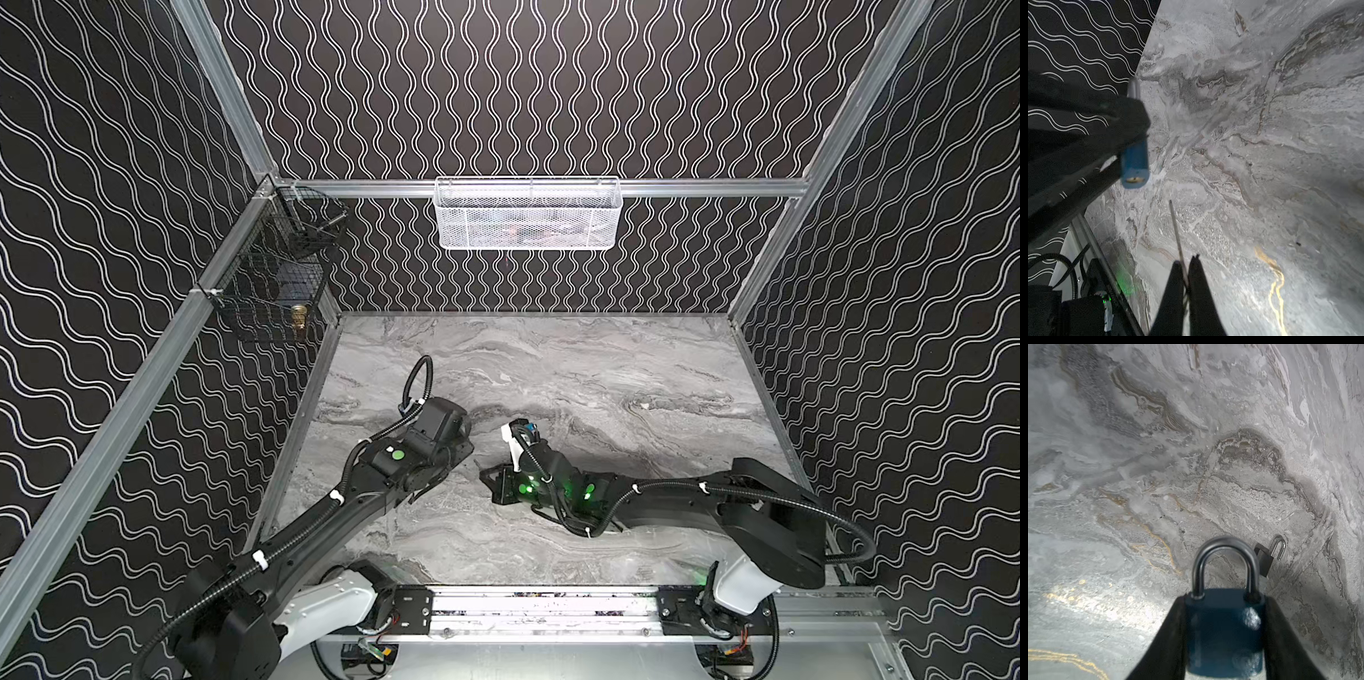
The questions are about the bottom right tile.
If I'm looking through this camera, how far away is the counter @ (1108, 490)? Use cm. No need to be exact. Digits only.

19

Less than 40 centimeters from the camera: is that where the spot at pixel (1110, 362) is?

Yep.

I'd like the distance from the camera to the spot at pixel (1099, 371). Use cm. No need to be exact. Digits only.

18

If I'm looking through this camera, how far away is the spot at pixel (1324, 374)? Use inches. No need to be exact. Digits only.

11

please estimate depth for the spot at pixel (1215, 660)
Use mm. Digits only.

82

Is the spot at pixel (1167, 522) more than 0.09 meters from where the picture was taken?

Yep.

